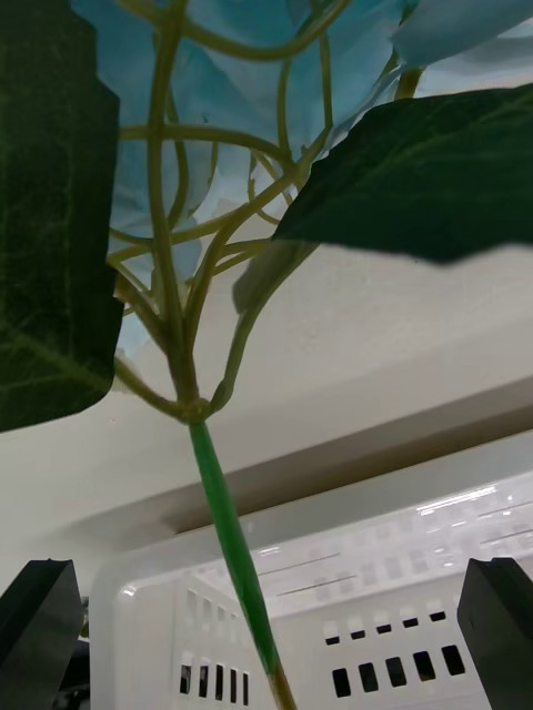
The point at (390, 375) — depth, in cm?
About 20.2 centimeters from the camera.
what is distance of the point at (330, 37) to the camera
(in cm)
I'd estimate 9.9 centimeters.
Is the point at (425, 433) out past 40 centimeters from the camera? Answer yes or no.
No.
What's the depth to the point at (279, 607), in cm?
41.1 centimeters.
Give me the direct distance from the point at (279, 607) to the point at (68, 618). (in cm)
Roughly 37.1 centimeters in a straight line.
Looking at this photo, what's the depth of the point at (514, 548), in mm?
Somewhere near 375 millimeters.
